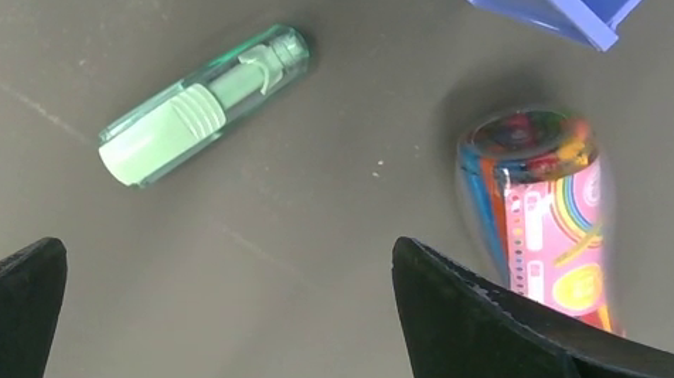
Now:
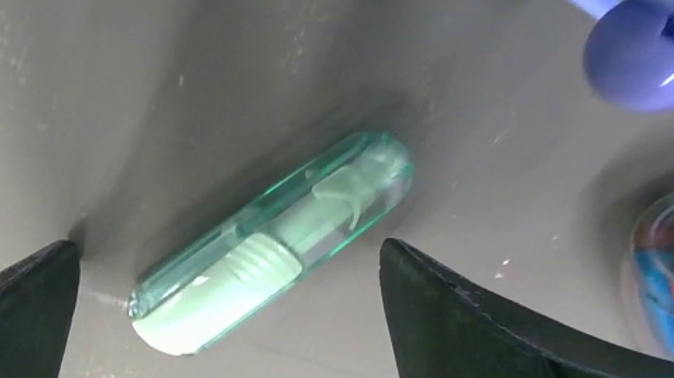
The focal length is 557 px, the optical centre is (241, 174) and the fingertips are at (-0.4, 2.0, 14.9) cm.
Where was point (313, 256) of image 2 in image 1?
[235, 113]
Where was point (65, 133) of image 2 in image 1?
out of view
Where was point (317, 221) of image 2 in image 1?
[239, 81]
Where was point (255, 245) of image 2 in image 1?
[195, 93]
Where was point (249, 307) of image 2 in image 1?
[186, 147]
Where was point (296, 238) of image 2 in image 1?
[223, 92]
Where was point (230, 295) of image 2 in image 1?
[172, 131]
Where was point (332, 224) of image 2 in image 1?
[249, 86]
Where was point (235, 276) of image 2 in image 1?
[178, 116]
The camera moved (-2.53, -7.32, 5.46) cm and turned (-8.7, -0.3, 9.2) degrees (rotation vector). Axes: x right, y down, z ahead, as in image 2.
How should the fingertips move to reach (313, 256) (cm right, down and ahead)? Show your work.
Same point in image 1: (235, 113)
Lens distortion: small
Without the rotation = (235, 113) rotated by (8.7, 0.3, -9.2) degrees = (221, 27)
Disparity in y = 27 - 256 = -229 px
Pixels from centre = 27 - 174 = -147 px
Depth = (focal length · move down - pixels from centre · move ahead) / disparity = (557 · (-7.32) - (-147) · 5.46) / (-229) = (-4077.24 - (-802.62)) / (-229) = -3274.62 / (-229) = 14.3 cm
Right of the camera = (x - centre x) · depth / focal length = (313 - 241) · 14.3 / 557 = 1.8 cm
Down from the camera = (y - centre y) · depth / focal length = (256 - 174) · 14.3 / 557 = 2.1 cm
From the fingertips = (right, down, depth) - fingertips = (1.8, 2.1, 14.3) - (-0.4, 2.0, 14.9) = (2.2, 0.1, -0.6) cm
Between the fingers? maybe
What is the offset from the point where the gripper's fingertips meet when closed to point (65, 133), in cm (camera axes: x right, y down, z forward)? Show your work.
Same point in image 1: out of view, so can't triangulate
Depth by eye ≈ 13.2 cm
Right of the camera = (x - centre x) · depth / focal length = (65 - 241) · 13.2 / 557 = -4.2 cm
Down from the camera = (y - centre y) · depth / focal length = (133 - 174) · 13.2 / 557 = -1.0 cm
From the fingertips = (right, down, depth) - fingertips = (-4.2, -1.0, 13.2) - (-0.4, 2.0, 14.9) = (-3.8, -3.0, -1.7) cm
Between the fingers? no
